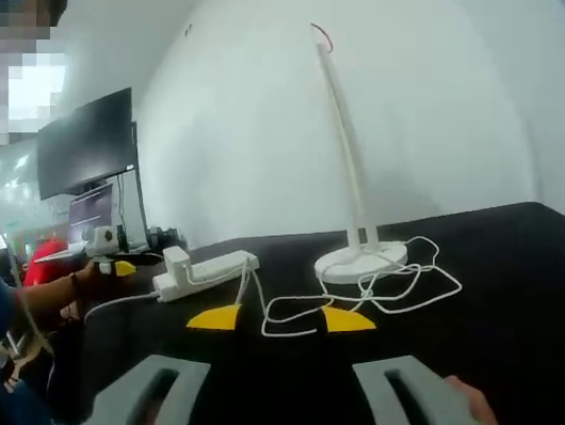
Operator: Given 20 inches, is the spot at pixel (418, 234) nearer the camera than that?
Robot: Yes
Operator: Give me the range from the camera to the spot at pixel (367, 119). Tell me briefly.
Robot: It's about 22.4 inches away.
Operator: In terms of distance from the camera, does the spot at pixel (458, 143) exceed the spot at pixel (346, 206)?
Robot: Yes
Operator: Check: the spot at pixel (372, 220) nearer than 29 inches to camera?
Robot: Yes
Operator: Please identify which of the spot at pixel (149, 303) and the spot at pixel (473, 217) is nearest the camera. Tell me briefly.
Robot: The spot at pixel (149, 303) is closer to the camera.
